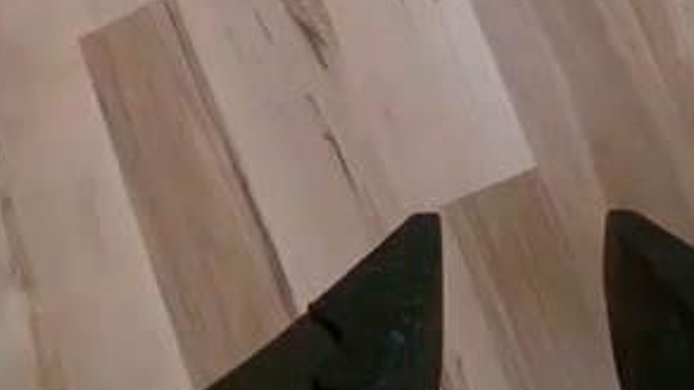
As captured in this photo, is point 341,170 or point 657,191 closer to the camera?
point 657,191

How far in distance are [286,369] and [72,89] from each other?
0.241 metres

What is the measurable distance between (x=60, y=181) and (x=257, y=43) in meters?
0.087

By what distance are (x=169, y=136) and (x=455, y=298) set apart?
11.1cm

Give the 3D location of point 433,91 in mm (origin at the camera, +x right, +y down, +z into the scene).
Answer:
(28, -32, 240)

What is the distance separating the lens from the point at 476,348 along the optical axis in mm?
238

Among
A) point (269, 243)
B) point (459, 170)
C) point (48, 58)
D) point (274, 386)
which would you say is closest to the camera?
point (274, 386)

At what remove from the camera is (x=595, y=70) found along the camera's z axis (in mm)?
223

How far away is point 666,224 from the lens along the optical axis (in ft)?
0.713

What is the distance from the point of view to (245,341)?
0.264 m

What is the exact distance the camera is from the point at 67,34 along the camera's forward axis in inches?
11.19

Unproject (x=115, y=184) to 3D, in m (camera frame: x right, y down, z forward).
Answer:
(-0.078, -0.005, 0.279)

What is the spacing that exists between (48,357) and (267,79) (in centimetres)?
12.3

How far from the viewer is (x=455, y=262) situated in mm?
239

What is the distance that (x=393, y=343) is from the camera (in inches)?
2.73

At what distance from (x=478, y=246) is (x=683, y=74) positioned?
0.080 meters

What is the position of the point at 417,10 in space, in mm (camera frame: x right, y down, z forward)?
(22, -58, 241)

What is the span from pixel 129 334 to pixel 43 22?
114 millimetres

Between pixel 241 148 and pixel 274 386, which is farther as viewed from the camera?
pixel 241 148

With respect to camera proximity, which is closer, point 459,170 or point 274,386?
point 274,386

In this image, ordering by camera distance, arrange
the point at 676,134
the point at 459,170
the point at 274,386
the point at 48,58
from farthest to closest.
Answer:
the point at 48,58 > the point at 459,170 > the point at 676,134 > the point at 274,386

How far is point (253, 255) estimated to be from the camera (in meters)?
0.262

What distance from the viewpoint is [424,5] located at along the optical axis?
9.45 inches
